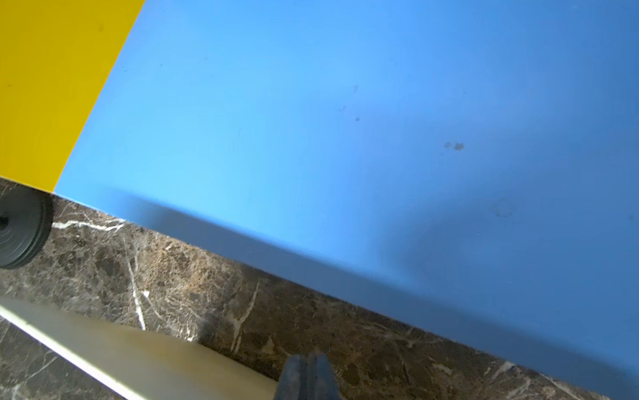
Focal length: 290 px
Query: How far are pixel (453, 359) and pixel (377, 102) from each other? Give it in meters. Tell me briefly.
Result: The distance separating pixel (453, 359) and pixel (377, 102) is roughly 0.222 meters.
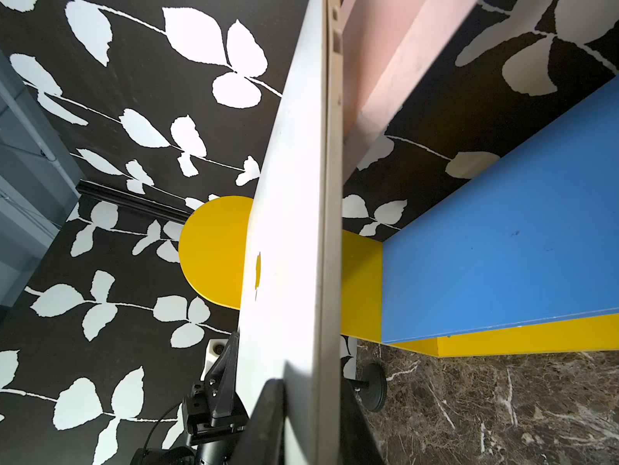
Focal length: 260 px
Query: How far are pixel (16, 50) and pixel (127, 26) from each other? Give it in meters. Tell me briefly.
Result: The distance separating pixel (16, 50) and pixel (127, 26) is roughly 0.246 meters.
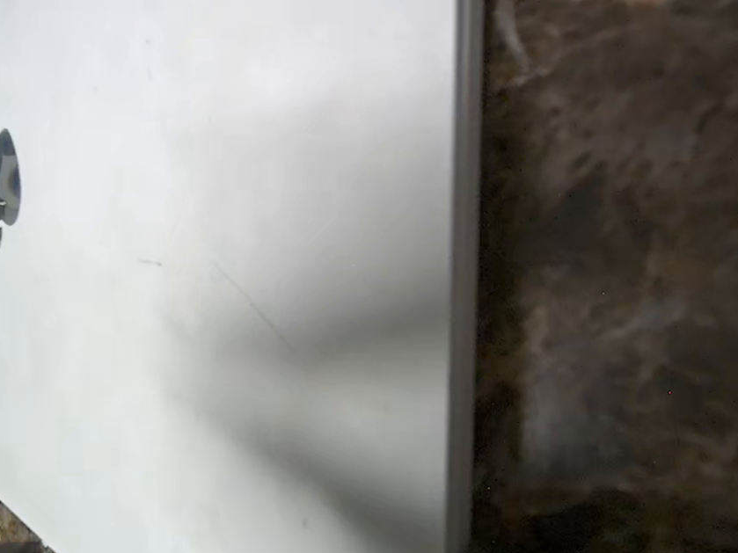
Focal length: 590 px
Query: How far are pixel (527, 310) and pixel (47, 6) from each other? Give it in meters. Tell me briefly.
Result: The distance separating pixel (527, 310) and pixel (47, 6) is roughly 0.140 meters.
